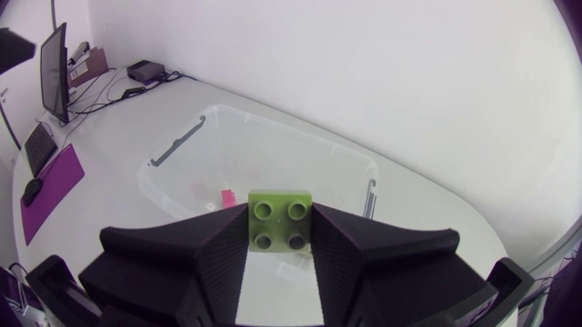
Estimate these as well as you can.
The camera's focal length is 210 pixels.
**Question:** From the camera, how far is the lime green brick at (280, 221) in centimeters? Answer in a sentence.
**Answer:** From the viewpoint of this photo, the lime green brick at (280, 221) is 9.7 centimetres away.

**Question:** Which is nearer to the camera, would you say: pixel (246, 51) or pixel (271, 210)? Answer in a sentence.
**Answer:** The nearer to the camera, of pixel (246, 51) and pixel (271, 210), is pixel (271, 210).

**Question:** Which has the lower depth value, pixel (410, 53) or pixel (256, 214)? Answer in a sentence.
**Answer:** Of pixel (256, 214) and pixel (410, 53), the one nearer the lens is pixel (256, 214).

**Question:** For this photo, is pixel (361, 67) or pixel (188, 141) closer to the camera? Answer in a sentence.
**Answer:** Between pixel (361, 67) and pixel (188, 141), the one that comes first in depth is pixel (188, 141).

